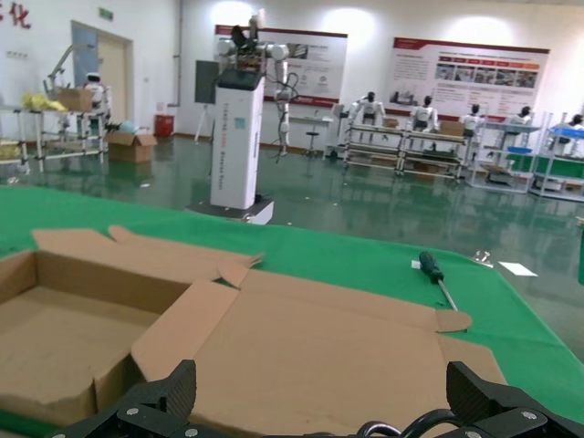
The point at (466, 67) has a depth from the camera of 5.85 meters.
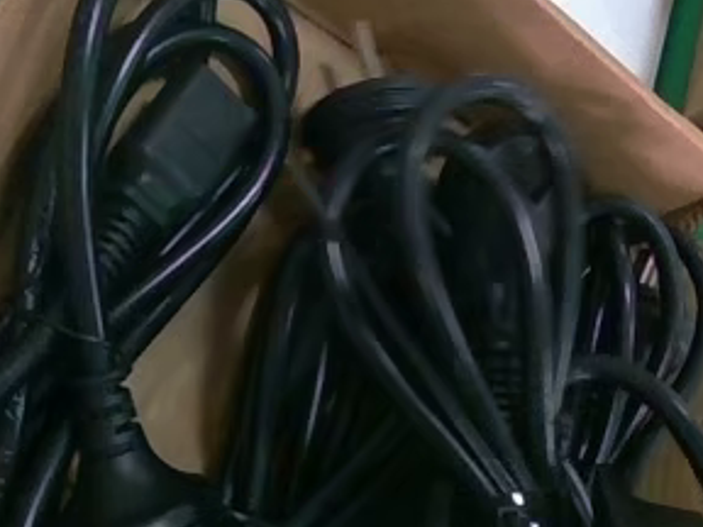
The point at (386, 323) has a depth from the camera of 0.19 meters.
